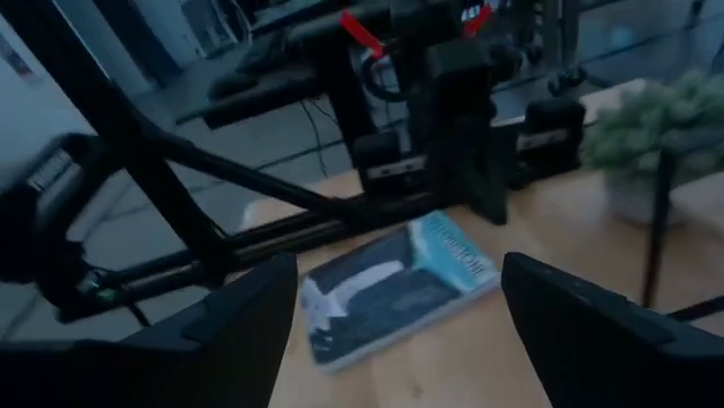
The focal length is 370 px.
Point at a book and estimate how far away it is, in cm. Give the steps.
Position in the image: (395, 278)
Opposite edges: (306, 330), (473, 243)
Span in pixels = √((473 - 306)² + (330 - 243)²) = 188 px
True span ≈ 21.6 cm
Depth = focal length · true span / span in pixels = 370 · 21.6 / 188 = 42.5 cm
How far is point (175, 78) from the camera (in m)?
5.01
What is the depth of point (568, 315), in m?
0.08
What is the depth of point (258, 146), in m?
2.78
